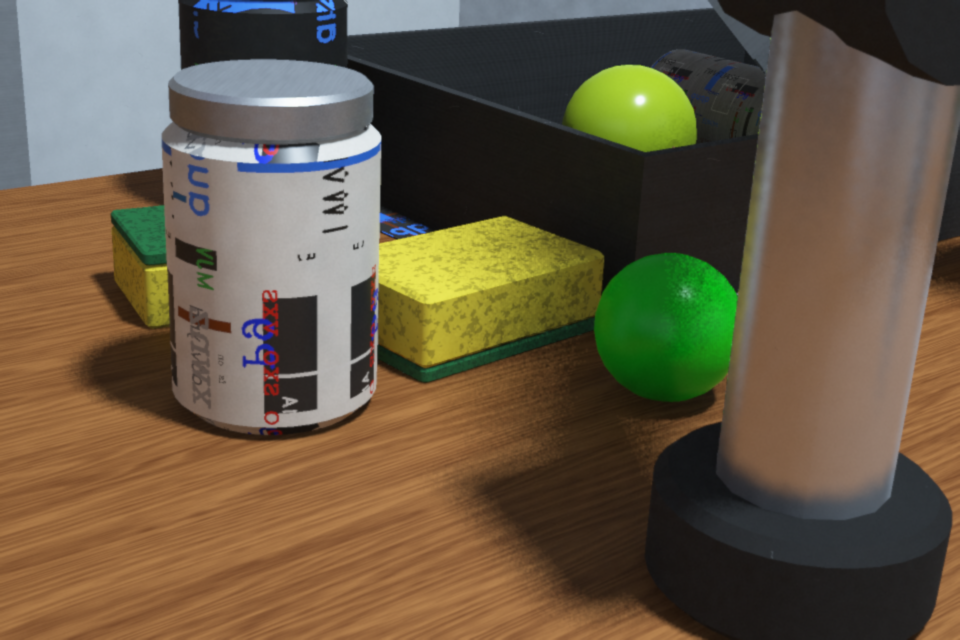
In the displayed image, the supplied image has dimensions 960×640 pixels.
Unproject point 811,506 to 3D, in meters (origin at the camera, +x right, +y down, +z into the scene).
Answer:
(0.090, 0.051, 0.355)

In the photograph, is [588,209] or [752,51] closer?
[588,209]

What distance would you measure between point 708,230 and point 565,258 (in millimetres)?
82

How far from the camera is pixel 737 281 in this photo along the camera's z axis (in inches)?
24.28

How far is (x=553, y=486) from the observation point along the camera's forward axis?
1.439ft

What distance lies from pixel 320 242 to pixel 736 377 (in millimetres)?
151

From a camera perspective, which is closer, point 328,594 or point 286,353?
point 328,594

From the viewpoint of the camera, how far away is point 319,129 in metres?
0.426

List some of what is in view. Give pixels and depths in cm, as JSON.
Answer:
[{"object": "sponge", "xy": [481, 296], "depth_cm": 51.5}]

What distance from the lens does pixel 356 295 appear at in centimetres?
45.6

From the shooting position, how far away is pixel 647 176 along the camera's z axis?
0.556 meters

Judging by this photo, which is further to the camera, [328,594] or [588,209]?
[588,209]

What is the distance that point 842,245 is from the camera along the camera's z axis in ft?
1.075

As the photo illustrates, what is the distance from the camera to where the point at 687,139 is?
0.714 metres

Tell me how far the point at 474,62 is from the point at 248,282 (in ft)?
1.471

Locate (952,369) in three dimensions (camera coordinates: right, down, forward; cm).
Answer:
(19.8, 2.1, 54.8)

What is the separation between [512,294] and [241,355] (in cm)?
12.6

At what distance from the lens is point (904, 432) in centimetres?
49.0
